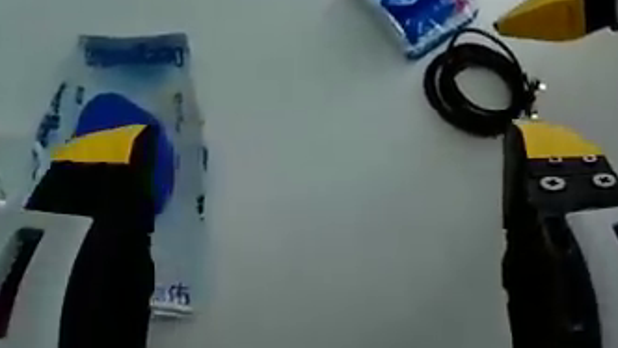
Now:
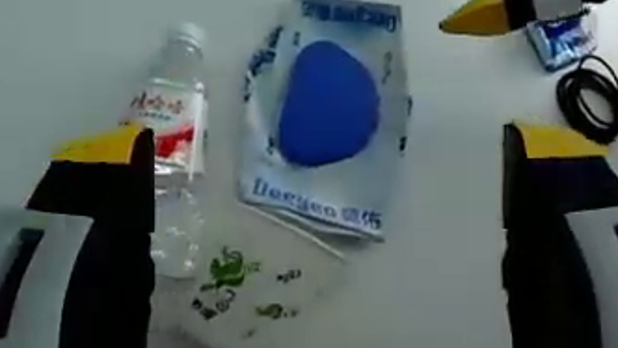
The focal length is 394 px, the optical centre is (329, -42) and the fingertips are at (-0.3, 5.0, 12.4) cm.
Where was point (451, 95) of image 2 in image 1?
[270, 126]
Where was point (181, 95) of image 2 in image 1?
out of view
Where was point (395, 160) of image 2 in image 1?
[196, 224]
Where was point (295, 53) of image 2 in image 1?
[77, 113]
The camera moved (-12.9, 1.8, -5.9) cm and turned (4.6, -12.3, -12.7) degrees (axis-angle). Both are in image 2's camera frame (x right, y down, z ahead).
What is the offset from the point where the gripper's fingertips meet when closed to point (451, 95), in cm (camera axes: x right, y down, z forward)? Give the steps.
Same point in image 1: (270, 126)
Lens distortion: too large to triangulate
Depth ≈ 33.5 cm
Right of the camera ≈ 11.3 cm
Down from the camera ≈ 12.7 cm
From the fingertips = (right, down, depth) − fingertips = (11.3, 12.7, 33.5) − (-0.3, 5.0, 12.4) = (11.6, 7.7, 21.1) cm
Would closing now pinch that exact spot? no
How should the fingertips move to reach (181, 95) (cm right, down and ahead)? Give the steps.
Same point in image 1: out of view, so can't triangulate
Depth ≈ 21.4 cm
Right of the camera ≈ -8.9 cm
Down from the camera ≈ 8.2 cm
From the fingertips = (right, down, depth) − fingertips = (-8.9, 8.2, 21.4) − (-0.3, 5.0, 12.4) = (-8.6, 3.2, 9.0) cm
Would closing now pinch that exact spot? no
